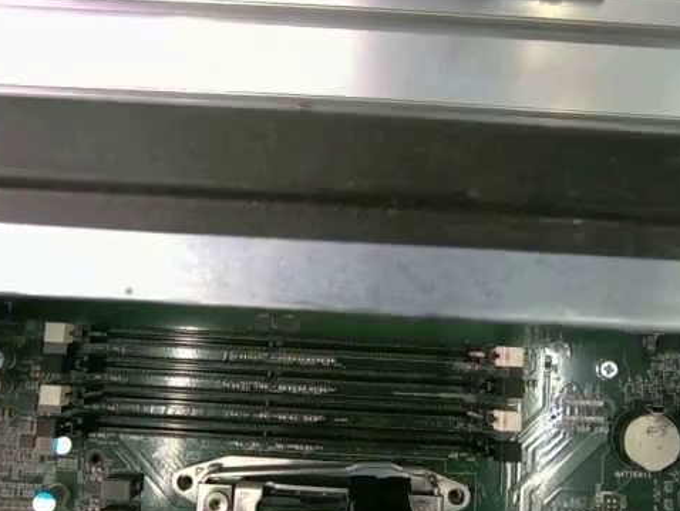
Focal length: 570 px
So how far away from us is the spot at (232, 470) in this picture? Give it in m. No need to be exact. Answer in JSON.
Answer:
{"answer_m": 0.19}
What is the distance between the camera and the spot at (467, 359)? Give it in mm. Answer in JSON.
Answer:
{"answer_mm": 195}
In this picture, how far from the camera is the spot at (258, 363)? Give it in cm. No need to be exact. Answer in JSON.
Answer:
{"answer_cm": 20}
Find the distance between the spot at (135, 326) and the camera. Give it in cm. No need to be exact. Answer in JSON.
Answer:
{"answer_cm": 20}
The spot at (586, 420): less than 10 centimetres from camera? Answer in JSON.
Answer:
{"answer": false}
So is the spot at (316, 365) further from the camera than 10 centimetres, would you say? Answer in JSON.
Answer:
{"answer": true}
